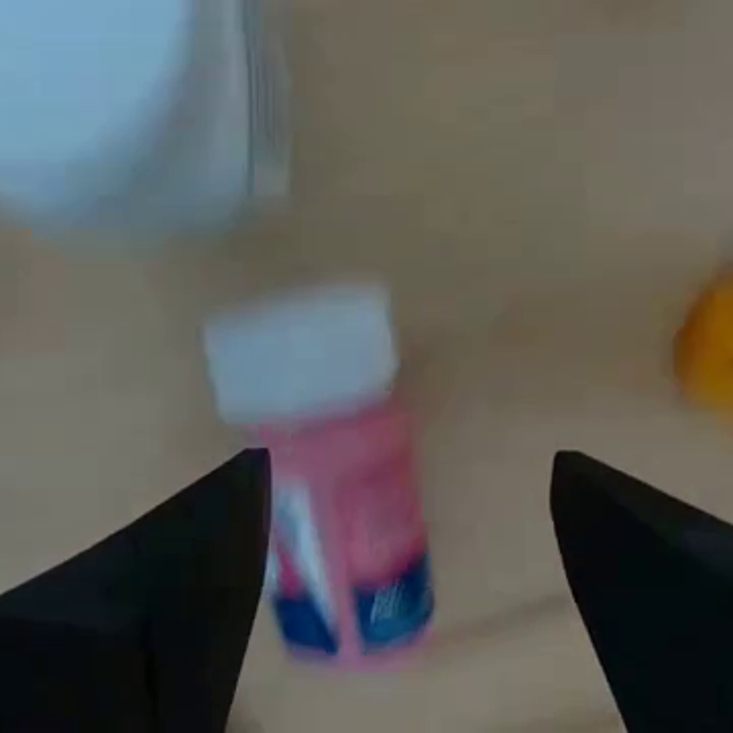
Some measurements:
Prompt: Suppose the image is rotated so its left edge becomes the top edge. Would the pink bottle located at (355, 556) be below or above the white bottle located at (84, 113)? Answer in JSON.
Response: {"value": "below"}

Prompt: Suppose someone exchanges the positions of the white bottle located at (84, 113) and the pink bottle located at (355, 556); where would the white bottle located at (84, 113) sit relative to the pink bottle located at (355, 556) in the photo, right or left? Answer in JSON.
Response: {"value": "right"}

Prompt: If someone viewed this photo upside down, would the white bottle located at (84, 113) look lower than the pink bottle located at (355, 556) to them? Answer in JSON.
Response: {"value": "yes"}

